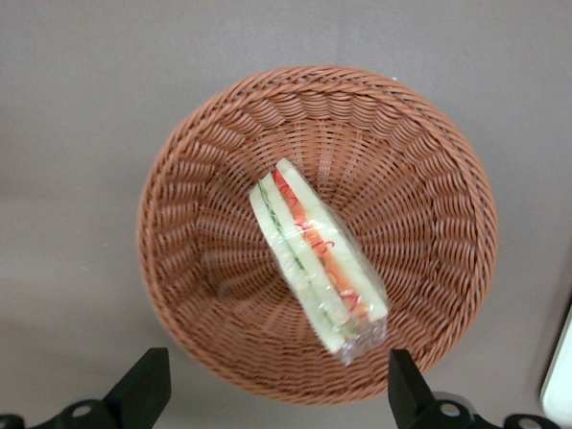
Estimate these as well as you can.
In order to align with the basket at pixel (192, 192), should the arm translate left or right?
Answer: Going by the photo, left.
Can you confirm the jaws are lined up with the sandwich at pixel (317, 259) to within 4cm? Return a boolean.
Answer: True
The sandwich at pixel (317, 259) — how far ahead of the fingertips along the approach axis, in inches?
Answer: 4.1in in the pointing direction.
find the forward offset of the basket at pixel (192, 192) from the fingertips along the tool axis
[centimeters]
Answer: Approx. 16.9cm.
